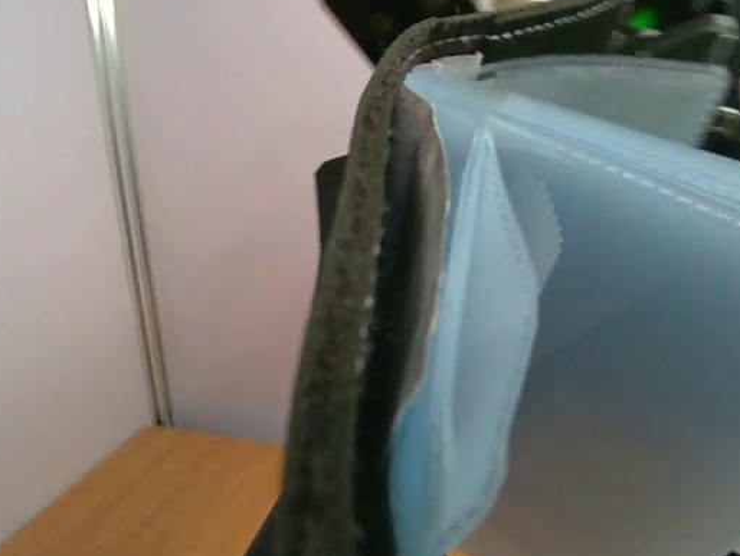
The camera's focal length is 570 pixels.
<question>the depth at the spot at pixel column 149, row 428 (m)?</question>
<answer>The camera is 0.91 metres from the spot at pixel column 149, row 428.</answer>
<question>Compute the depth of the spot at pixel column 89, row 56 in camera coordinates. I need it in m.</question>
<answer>The spot at pixel column 89, row 56 sits about 0.78 metres away.</answer>
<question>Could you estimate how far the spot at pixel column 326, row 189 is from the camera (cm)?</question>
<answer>Around 21 centimetres.</answer>
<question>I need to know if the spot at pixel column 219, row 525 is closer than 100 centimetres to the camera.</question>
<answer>yes</answer>
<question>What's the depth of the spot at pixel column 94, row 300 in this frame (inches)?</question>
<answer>Estimated at 32 inches.</answer>
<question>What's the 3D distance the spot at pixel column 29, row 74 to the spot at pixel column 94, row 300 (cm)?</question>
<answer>Just about 31 centimetres.</answer>
